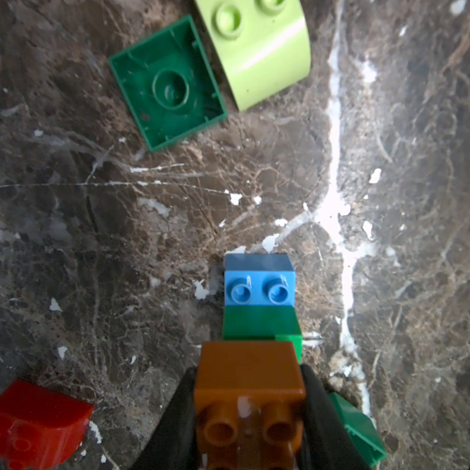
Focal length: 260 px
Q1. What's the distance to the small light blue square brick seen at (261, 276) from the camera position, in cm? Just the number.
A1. 11.7

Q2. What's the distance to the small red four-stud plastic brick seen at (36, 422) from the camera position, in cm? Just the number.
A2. 14.1

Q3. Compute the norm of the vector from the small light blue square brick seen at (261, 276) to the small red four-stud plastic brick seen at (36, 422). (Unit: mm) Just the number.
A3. 144

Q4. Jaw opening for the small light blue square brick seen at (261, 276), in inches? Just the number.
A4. 1.2

